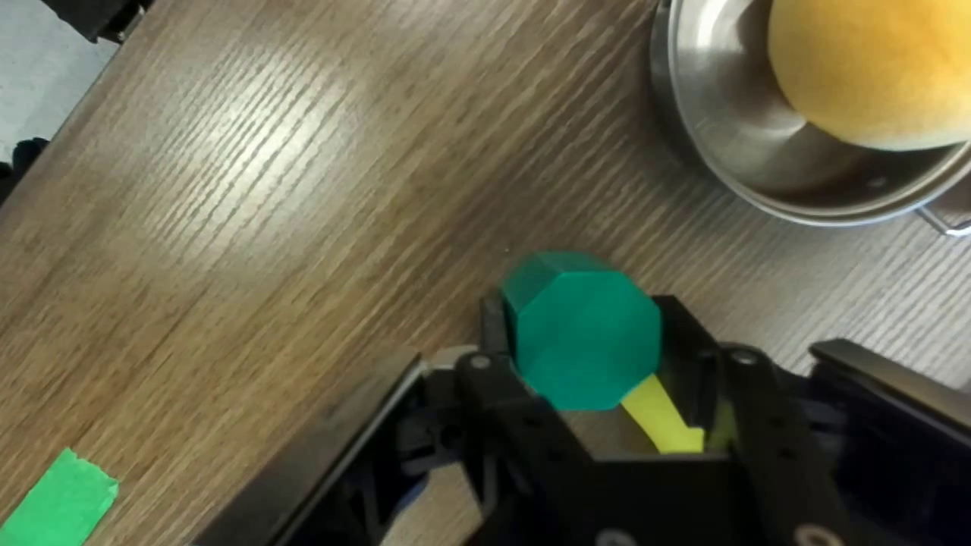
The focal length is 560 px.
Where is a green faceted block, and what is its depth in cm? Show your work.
Pixel: (585, 319)
Opposite edges: (513, 331), (660, 331)
Size in pixels = 660 − 513 = 147 px
True size ≈ 4.0 cm
Depth = focal length × true size ÷ size in pixels = 560 × 4.0 ÷ 147 = 15.2 cm
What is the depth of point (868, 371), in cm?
11.9
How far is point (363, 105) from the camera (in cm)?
17.5
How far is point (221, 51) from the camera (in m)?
0.169
